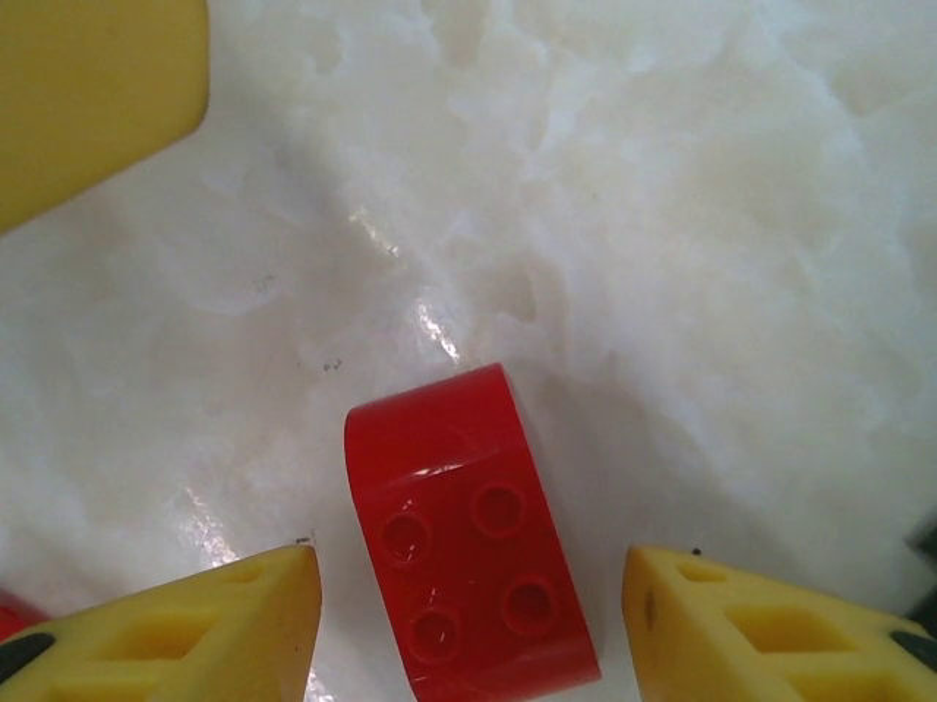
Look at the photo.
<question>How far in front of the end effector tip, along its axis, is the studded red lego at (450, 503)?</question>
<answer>7 mm.</answer>
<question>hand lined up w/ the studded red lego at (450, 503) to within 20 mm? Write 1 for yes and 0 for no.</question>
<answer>1</answer>
